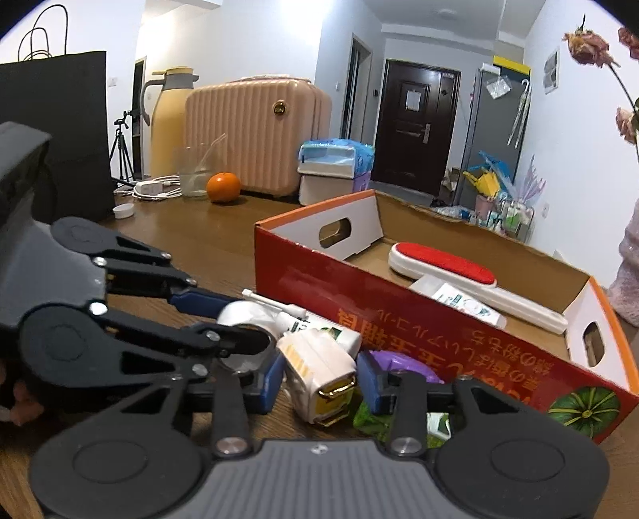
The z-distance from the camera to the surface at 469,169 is 239 centimetres.
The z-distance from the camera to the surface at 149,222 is 41 centimetres.
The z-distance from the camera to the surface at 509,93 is 191 centimetres.
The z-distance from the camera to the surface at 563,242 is 106 centimetres.
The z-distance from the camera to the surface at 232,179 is 50 centimetres.
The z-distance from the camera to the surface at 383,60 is 356 centimetres.
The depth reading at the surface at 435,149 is 397 centimetres.
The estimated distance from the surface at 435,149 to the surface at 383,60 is 168 centimetres.
